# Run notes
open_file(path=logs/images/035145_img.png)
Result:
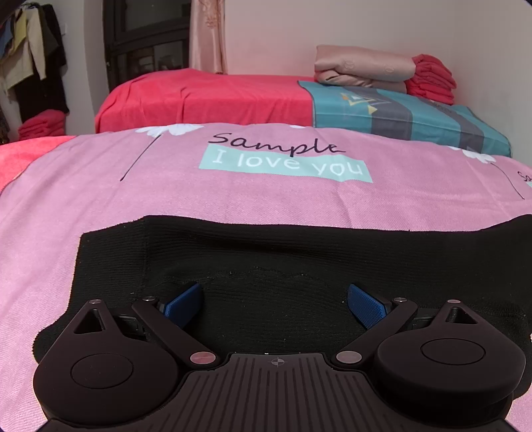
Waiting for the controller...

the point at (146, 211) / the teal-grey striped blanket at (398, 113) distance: 85.3 centimeters
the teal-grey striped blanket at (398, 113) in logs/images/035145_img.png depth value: 73.1 centimeters
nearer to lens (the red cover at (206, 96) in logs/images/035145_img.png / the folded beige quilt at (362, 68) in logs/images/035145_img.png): The red cover
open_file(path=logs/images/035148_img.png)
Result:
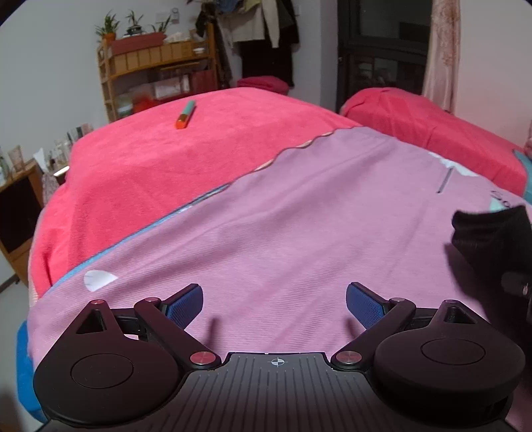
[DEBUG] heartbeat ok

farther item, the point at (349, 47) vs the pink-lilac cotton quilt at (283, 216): The point at (349, 47)
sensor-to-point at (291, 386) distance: 5.1 centimeters
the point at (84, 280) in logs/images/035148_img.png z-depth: 17.3 centimeters
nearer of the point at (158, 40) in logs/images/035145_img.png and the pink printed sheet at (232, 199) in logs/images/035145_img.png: The pink printed sheet at (232, 199) in logs/images/035145_img.png
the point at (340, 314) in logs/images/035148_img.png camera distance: 18.2 centimeters
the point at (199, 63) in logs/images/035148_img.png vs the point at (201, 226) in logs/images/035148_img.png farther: The point at (199, 63) in logs/images/035148_img.png
